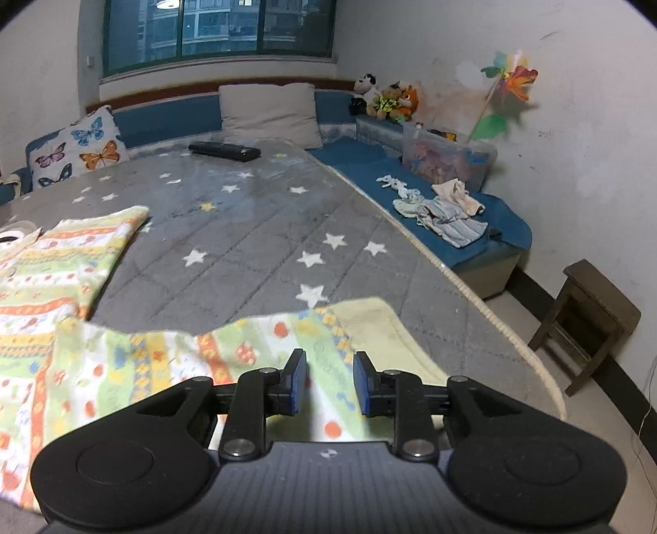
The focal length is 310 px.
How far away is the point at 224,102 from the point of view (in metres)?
1.50

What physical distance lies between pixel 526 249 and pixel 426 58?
4.102ft

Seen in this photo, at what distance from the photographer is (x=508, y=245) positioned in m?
1.00

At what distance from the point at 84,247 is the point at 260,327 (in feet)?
0.74

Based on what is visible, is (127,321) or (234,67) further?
(234,67)

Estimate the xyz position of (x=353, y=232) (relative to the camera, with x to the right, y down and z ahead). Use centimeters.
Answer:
(2.5, -5.1, 29.9)

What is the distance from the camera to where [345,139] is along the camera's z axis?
1.90 meters

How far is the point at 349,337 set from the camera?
0.19 metres

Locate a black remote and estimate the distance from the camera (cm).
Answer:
(224,151), 47.7 cm

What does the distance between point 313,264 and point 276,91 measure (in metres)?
1.76

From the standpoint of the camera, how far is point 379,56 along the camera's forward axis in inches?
67.91

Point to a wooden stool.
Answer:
[591,325]

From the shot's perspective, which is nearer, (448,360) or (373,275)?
(448,360)

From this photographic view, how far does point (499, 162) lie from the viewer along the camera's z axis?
3.946 ft

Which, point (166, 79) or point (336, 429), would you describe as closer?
point (336, 429)

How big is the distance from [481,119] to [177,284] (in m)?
1.34

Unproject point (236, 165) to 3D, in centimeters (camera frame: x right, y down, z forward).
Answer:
(-14.7, -18.9, 44.8)

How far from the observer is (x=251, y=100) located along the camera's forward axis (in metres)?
1.52

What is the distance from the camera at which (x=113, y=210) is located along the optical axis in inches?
12.55
